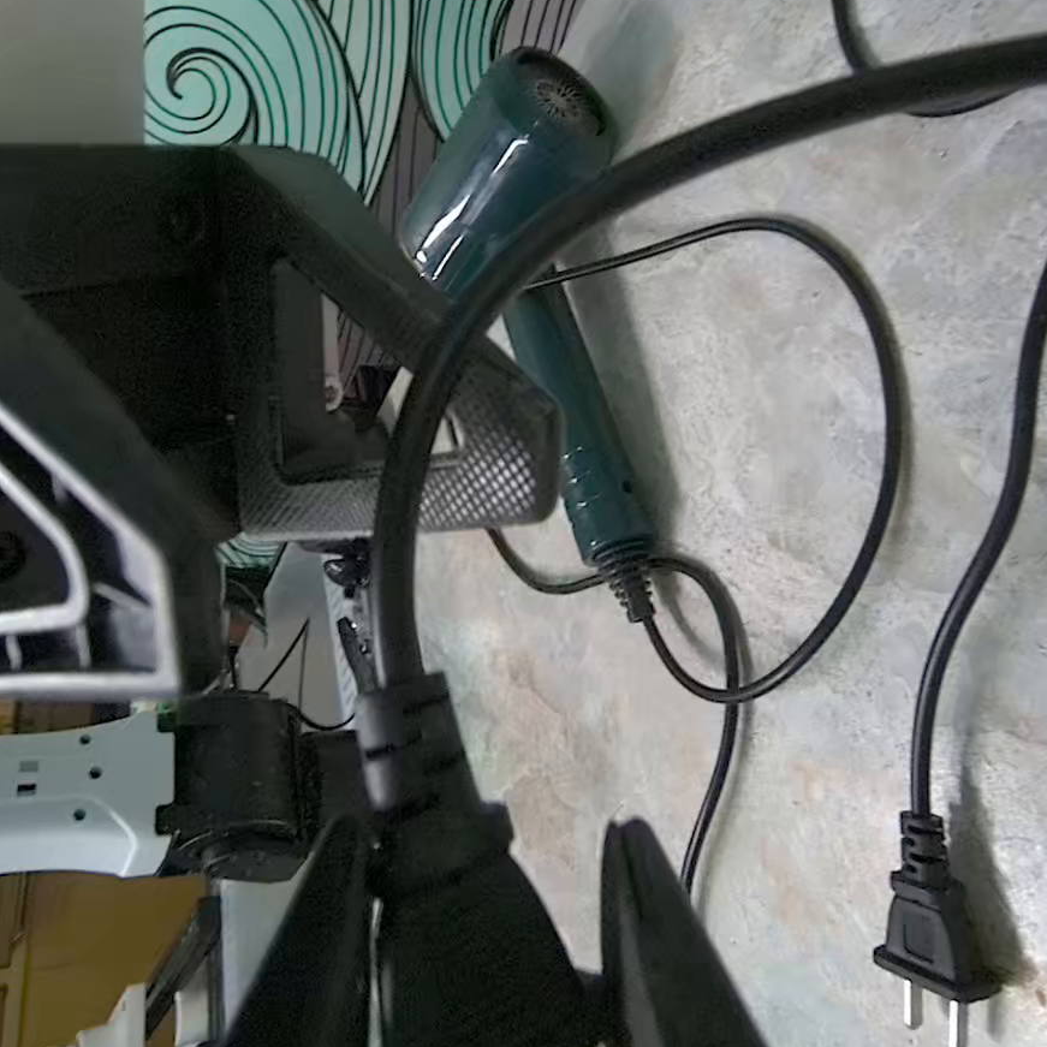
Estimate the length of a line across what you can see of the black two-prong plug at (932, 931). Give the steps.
Physical size ~ 2.8 cm
Endpoints: (872, 953), (967, 919)
Apparent size = sqrt((967 - 872)**2 + (953 - 919)**2) = 101 px
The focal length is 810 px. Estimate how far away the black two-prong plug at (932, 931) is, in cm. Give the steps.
Distance = focal length * physical size / apparent size = 810 * 2.8 / 101 = 22.5 cm
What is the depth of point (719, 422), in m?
0.33
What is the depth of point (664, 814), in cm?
32.4
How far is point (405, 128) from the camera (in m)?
0.55
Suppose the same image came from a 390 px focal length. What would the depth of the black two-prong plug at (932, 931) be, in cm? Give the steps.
Distance = focal length * physical size / apparent size = 390 * 2.8 / 101 = 10.8 cm
